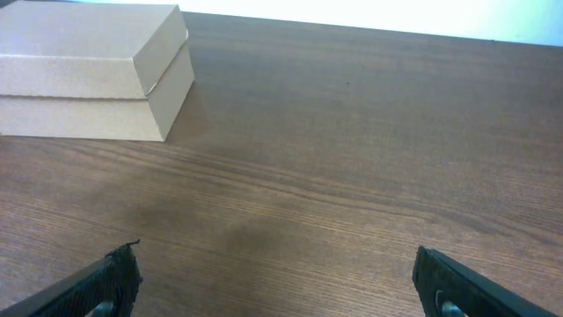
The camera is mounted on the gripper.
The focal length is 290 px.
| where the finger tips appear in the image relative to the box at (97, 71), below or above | Below. |
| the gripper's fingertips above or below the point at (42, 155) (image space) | Below. |
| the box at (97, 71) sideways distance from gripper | 16.9 centimeters to the left. |
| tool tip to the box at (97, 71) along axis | 19.6 centimeters. |
